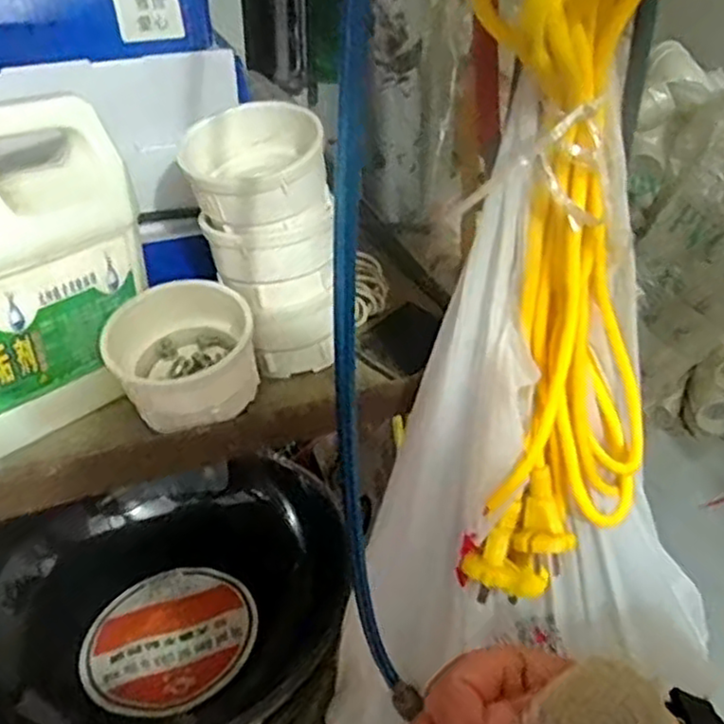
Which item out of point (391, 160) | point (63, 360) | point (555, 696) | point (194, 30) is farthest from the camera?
point (391, 160)

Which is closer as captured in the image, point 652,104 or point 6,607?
point 6,607

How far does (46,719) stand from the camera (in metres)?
0.57

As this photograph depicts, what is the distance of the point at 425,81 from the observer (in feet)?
1.87

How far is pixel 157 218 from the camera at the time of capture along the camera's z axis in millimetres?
511

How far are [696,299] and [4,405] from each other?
1.77 m

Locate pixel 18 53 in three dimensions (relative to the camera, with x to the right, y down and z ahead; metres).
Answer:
(-0.210, -0.190, 0.439)

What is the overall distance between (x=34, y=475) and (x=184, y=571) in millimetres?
394

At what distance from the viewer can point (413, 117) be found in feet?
1.91

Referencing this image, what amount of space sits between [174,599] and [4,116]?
510 millimetres

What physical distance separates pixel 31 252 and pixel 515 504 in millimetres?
293

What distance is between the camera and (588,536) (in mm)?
425

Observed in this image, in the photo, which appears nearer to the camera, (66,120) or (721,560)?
(66,120)

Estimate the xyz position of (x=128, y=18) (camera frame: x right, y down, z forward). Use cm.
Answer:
(-14.9, -22.1, 45.1)

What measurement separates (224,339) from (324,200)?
10.9cm

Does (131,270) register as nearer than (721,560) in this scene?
Yes

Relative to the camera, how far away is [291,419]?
420mm

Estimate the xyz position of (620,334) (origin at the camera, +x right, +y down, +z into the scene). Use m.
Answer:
(0.154, -0.016, 0.402)

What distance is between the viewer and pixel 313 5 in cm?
63.3

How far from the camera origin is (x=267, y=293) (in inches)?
16.58

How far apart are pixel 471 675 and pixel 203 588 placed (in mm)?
513

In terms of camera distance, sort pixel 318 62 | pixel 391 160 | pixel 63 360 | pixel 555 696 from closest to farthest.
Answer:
pixel 555 696 → pixel 63 360 → pixel 391 160 → pixel 318 62

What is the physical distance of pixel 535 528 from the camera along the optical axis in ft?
1.31
